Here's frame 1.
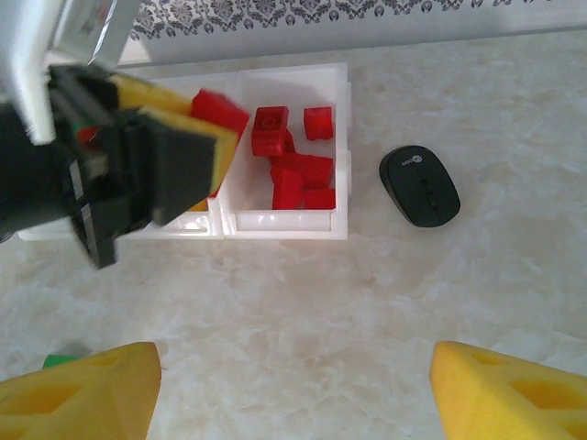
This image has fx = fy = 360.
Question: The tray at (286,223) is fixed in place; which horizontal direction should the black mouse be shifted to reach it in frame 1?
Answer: Left

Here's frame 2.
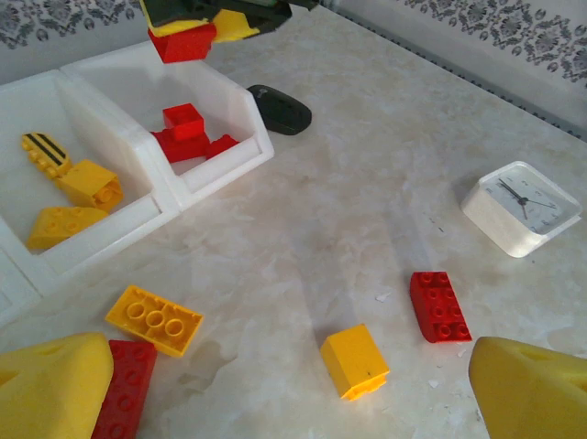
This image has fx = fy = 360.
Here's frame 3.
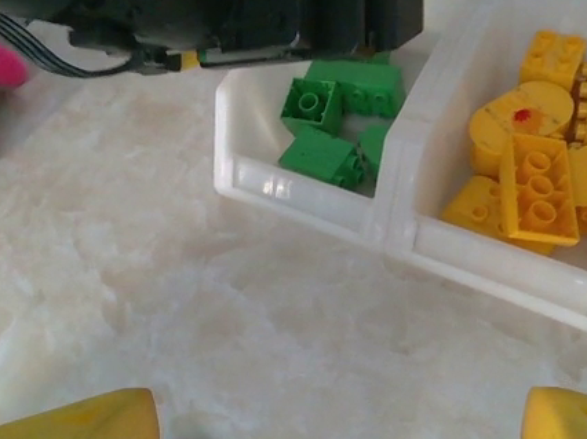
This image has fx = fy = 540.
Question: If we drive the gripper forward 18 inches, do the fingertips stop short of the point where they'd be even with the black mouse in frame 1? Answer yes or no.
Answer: No

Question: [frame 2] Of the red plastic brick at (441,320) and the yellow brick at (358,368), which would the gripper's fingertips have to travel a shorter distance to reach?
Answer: The yellow brick

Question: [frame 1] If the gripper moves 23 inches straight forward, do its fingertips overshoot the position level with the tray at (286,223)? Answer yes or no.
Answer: Yes

